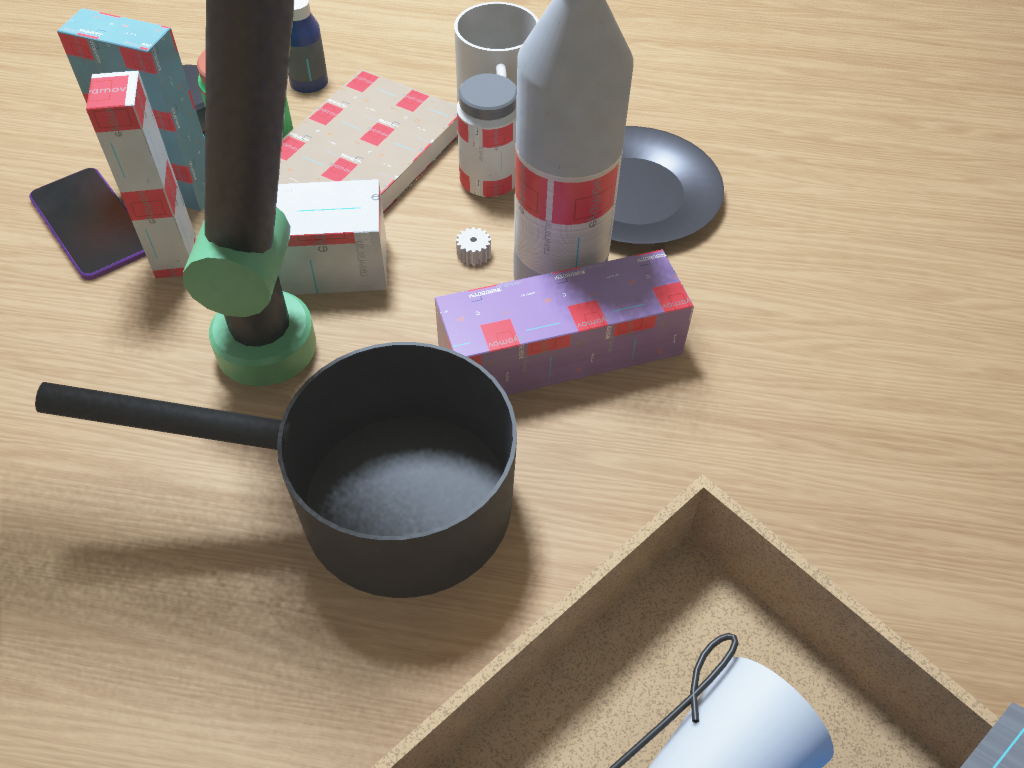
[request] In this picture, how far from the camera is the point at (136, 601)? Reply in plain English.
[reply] Somewhere near 70.2 cm.
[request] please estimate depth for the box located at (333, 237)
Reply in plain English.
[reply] I'd estimate 83.3 cm.
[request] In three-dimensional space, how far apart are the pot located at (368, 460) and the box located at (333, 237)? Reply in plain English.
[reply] 20.3 cm or so.
